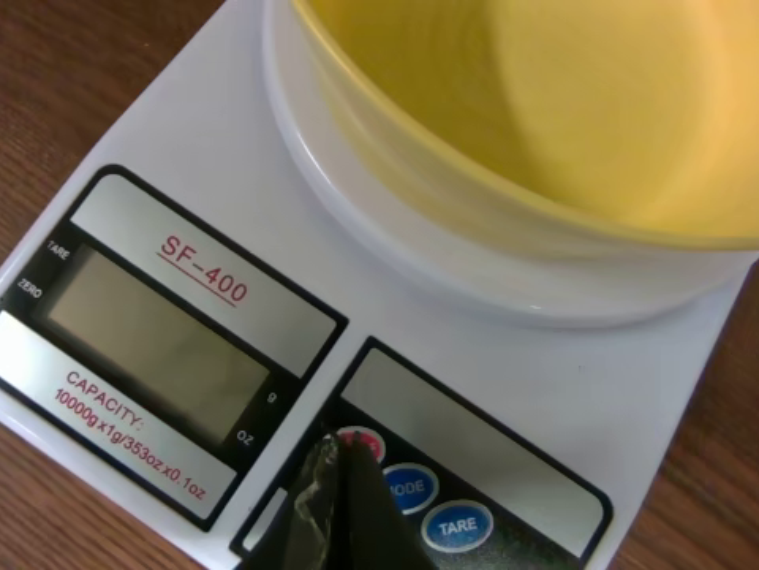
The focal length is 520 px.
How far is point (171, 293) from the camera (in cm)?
11.7
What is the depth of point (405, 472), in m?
0.114
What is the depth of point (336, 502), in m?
0.069
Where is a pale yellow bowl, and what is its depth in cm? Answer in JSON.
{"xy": [589, 127], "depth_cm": 11.5}
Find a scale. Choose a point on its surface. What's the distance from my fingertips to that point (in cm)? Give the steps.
Where the fingertips would meet: pixel (346, 467), depth: about 9.5 cm
Scale: pixel (190, 331), depth: about 11.6 cm
Ahead = object depth - fingertip depth = 11.6 - 9.5 = 2.1 cm
Right of the fingertips: about -3.6 cm
Down from the fingertips: about -2.3 cm
Straight-line distance = sqrt(ahead^2 + right^2 + down^2) = sqrt(2.1^2 + (-3.6)^2 + (-2.3)^2) = 4.8 cm
